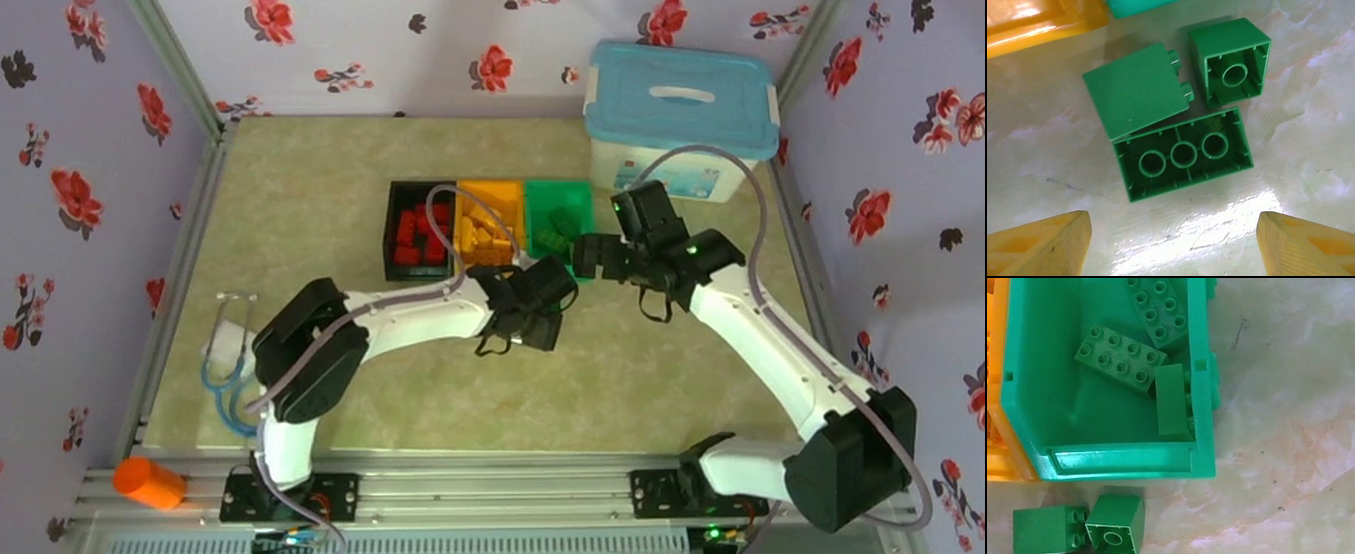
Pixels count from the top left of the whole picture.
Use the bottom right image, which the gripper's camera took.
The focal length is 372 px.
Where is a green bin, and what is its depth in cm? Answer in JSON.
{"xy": [1057, 289], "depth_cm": 26.4}
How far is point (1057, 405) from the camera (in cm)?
25.8
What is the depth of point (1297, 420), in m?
0.27
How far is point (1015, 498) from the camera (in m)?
0.29
